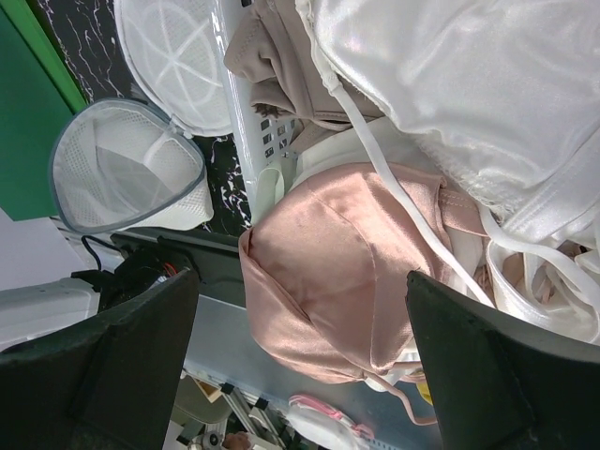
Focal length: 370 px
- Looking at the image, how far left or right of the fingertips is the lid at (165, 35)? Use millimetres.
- left: 121 millimetres
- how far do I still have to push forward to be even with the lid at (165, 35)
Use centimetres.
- 26.2 centimetres
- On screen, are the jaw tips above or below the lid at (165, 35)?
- below
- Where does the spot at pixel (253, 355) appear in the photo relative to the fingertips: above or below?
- below
